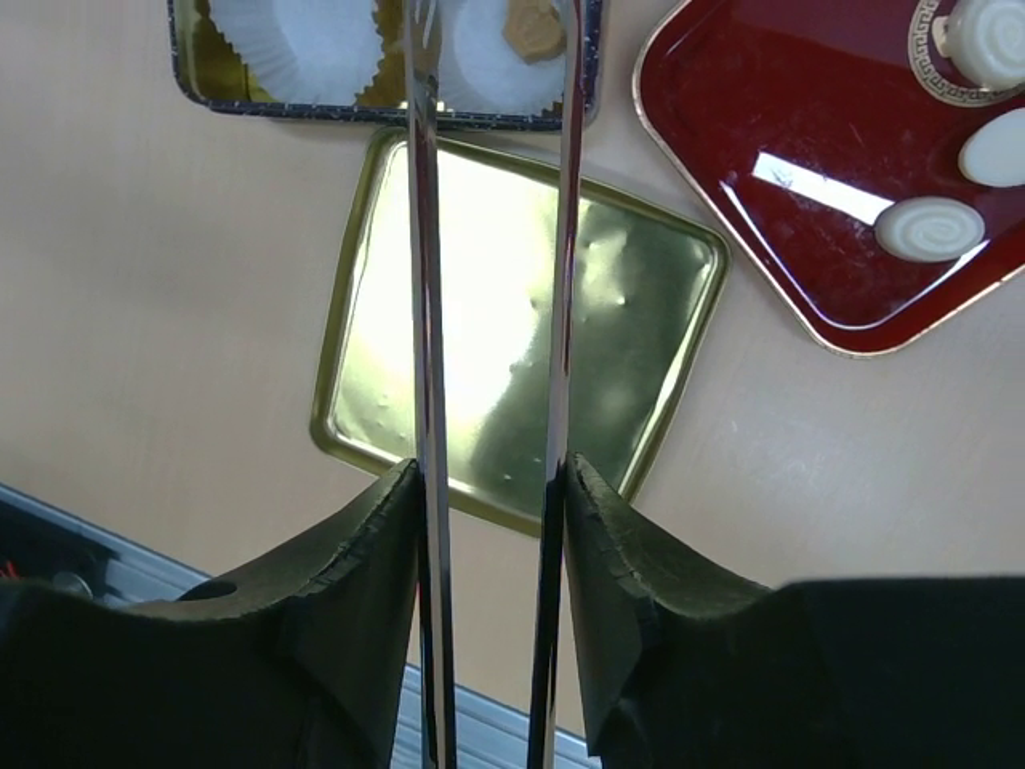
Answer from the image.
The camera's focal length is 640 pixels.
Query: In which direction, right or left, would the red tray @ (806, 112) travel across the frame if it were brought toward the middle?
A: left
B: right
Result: A
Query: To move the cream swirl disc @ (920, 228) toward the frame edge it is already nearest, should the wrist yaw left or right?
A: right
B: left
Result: B
